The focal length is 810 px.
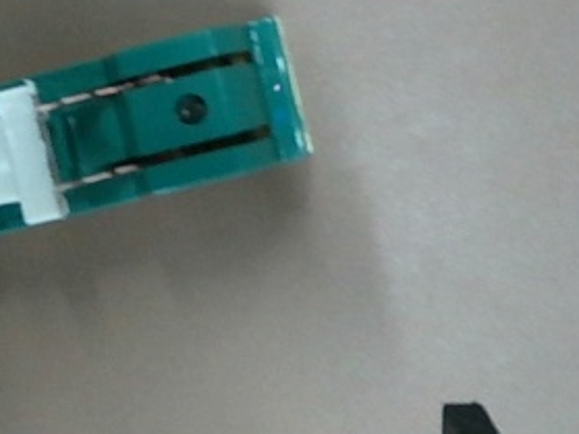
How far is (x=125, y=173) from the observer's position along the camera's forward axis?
0.755ft

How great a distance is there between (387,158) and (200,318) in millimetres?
82

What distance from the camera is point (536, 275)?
0.275 m

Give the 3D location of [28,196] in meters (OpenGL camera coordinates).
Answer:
(-0.072, 0.006, -0.219)

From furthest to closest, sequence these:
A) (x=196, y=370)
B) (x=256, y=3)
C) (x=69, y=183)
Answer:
1. (x=196, y=370)
2. (x=256, y=3)
3. (x=69, y=183)

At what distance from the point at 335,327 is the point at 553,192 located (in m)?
0.085

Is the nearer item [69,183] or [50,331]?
[69,183]

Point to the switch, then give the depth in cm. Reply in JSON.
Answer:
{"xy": [113, 140], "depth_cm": 23.0}

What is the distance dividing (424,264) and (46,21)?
0.148 m

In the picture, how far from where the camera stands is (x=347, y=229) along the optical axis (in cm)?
27.0

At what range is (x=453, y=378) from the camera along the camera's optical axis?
280 millimetres

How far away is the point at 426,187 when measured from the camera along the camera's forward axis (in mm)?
268

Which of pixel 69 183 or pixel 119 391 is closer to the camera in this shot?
pixel 69 183

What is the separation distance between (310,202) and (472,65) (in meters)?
0.070

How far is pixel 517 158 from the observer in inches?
10.54

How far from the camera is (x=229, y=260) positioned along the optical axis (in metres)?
0.271

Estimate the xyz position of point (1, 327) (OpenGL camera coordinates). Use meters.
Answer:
(-0.097, -0.037, -0.272)

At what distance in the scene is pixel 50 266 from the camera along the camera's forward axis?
269 millimetres
